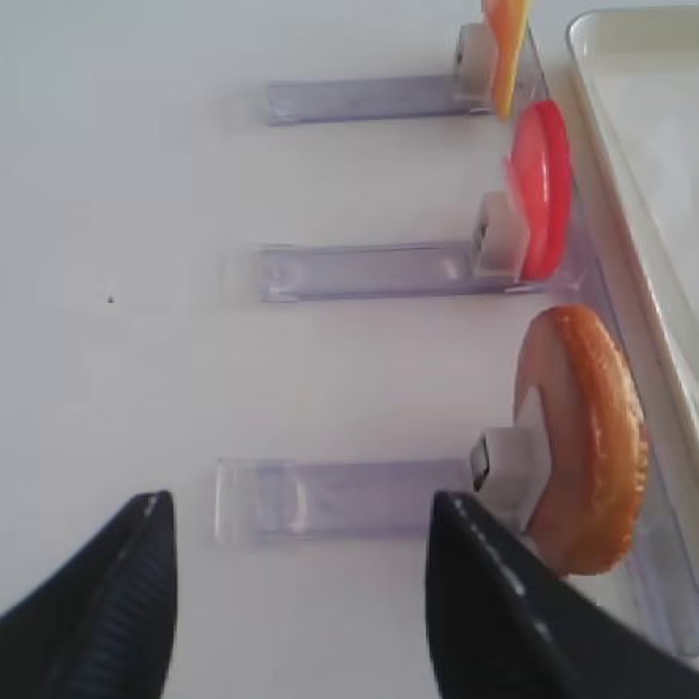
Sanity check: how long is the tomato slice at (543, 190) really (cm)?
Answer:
Roughly 8.1 cm.
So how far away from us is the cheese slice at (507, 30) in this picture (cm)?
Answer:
Roughly 41.0 cm.
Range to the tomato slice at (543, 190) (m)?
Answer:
Roughly 0.338 m.
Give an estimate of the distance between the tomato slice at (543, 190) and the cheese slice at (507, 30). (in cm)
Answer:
Roughly 12.2 cm.
